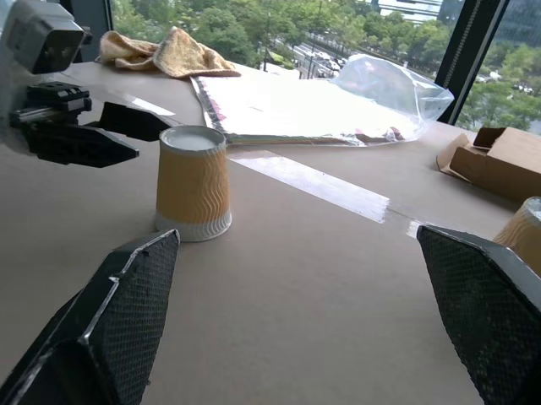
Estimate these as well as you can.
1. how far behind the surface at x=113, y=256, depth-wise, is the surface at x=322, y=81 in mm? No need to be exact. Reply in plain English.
Around 584 mm deeper.
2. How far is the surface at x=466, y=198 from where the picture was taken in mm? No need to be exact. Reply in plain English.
Estimated at 371 mm.
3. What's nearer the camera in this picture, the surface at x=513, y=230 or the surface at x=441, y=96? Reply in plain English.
The surface at x=513, y=230, by the look of it.
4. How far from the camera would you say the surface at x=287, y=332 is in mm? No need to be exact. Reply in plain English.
214 mm or so.
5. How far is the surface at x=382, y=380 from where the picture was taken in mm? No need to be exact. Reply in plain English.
It's about 193 mm away.
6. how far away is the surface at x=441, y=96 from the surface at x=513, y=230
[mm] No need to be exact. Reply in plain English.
Straight line: 343 mm.
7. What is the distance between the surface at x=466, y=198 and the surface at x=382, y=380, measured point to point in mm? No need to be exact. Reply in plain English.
roughly 260 mm
